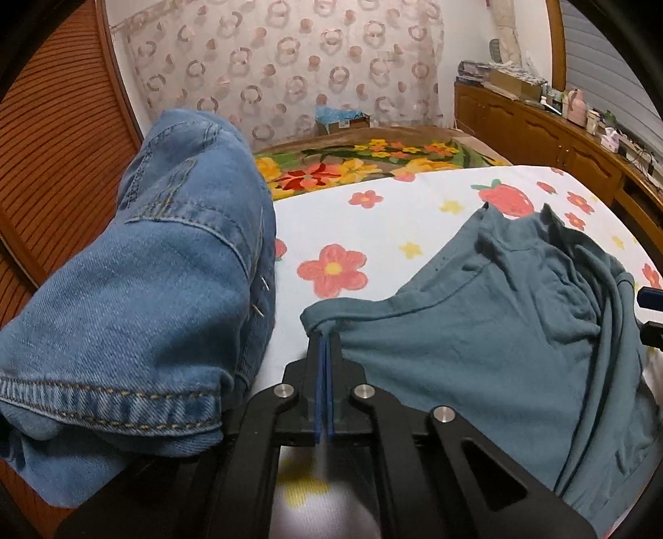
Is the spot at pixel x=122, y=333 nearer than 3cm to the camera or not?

No.

